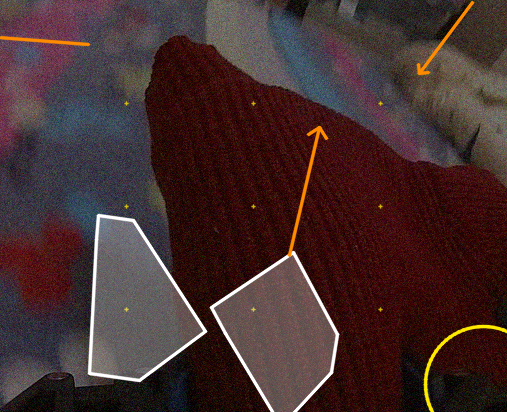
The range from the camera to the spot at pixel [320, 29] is 190.4 centimeters.
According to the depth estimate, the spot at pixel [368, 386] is 9.0 centimeters from the camera.
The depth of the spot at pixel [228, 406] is 9.3 centimeters.
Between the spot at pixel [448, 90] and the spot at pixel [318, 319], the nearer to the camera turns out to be the spot at pixel [318, 319].
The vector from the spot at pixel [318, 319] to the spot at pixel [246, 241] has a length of 3.0 centimeters.
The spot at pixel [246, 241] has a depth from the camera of 11.2 centimeters.
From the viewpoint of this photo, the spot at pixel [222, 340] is 10.2 centimeters away.
